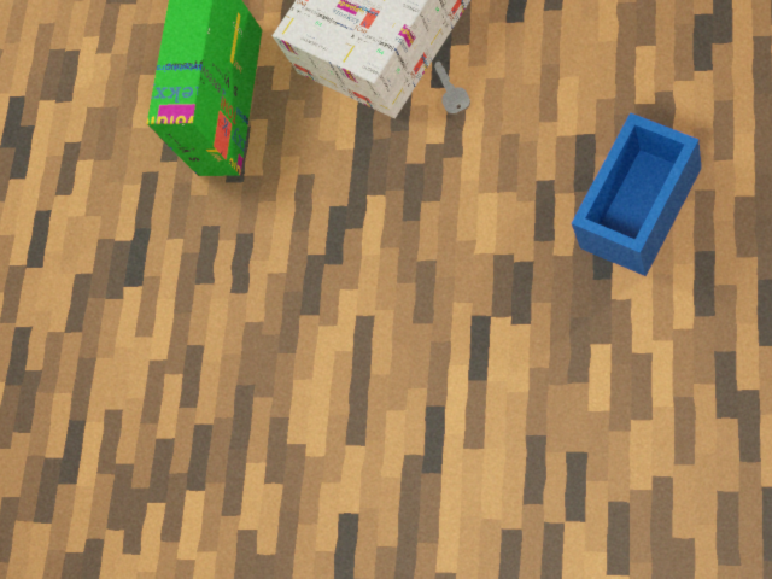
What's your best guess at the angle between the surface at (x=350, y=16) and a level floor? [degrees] 0 degrees
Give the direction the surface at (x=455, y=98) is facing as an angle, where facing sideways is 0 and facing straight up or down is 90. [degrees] 90 degrees
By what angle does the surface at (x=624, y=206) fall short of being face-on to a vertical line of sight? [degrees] 0 degrees
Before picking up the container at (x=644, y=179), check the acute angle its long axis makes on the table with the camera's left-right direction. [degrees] 60 degrees
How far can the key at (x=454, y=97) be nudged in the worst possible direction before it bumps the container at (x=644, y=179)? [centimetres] 15 centimetres
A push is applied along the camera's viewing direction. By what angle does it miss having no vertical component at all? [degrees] 65 degrees
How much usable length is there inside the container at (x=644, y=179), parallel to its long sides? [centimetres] 9 centimetres
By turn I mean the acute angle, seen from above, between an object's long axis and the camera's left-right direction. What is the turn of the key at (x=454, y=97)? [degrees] 68 degrees
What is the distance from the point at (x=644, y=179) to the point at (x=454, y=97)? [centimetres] 19 centimetres
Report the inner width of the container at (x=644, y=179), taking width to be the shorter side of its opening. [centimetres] 4 centimetres
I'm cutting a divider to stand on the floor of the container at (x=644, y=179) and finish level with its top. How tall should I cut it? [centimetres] 5 centimetres
